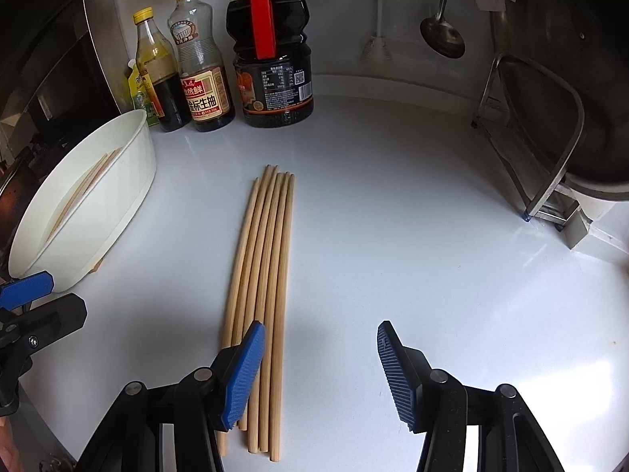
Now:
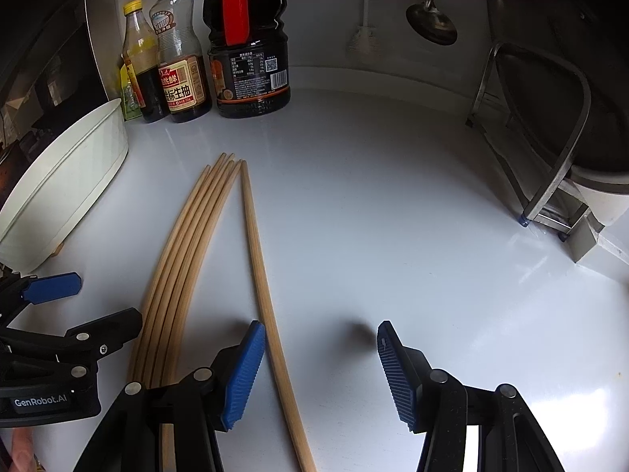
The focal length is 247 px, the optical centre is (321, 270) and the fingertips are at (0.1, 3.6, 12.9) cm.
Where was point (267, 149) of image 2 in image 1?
[294, 158]
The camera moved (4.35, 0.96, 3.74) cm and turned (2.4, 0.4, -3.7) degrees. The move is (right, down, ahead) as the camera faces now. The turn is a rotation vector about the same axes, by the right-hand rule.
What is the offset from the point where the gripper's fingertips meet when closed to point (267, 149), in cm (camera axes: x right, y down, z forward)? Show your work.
Same point in image 1: (294, 158)
Lens distortion: too large to triangulate
Estimated depth ≈ 21.6 cm
Right of the camera ≈ -5.2 cm
Down from the camera ≈ -11.7 cm
Offset = (right, down, depth) - fingertips = (-5.2, -11.7, 21.6) - (0.1, 3.6, 12.9) = (-5.3, -15.3, 8.7) cm
Between the fingers? no
